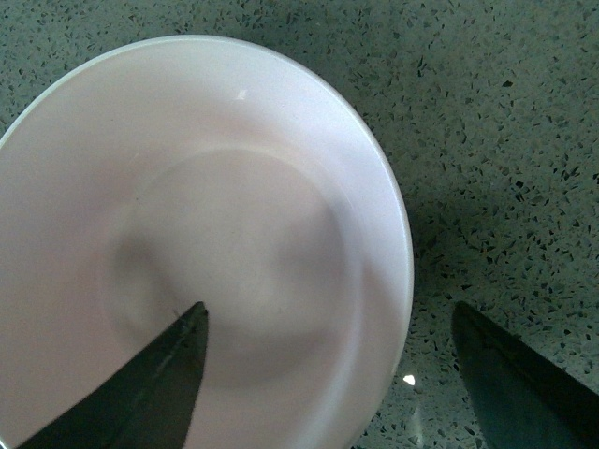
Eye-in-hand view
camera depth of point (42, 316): 11.5 cm
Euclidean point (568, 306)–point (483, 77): 7.7 cm
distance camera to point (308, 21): 13.6 cm
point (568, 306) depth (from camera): 11.0 cm
